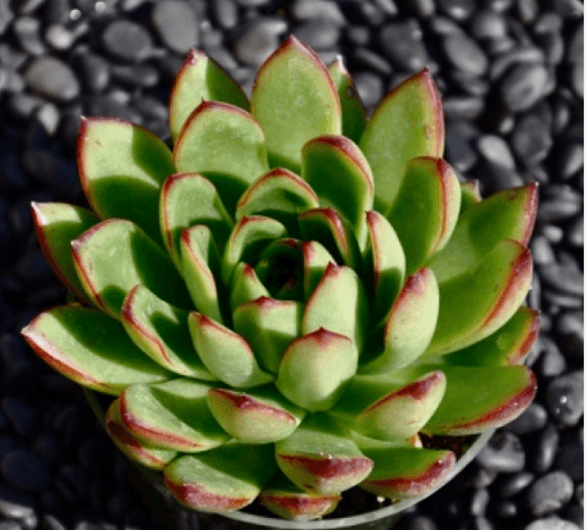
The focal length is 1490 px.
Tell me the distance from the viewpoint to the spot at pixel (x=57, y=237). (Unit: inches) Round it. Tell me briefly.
The spot at pixel (x=57, y=237) appears at a camera distance of 13 inches.
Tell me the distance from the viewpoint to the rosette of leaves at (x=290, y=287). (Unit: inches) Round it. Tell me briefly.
The rosette of leaves at (x=290, y=287) appears at a camera distance of 12 inches.
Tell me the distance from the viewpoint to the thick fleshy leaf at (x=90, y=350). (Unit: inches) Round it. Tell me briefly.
The thick fleshy leaf at (x=90, y=350) appears at a camera distance of 13 inches.
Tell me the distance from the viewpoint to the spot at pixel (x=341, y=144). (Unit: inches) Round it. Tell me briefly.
The spot at pixel (x=341, y=144) appears at a camera distance of 12 inches.
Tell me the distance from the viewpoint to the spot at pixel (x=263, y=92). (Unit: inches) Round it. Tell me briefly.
The spot at pixel (x=263, y=92) appears at a camera distance of 13 inches.
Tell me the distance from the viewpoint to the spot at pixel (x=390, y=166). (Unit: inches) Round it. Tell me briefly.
The spot at pixel (x=390, y=166) appears at a camera distance of 13 inches.
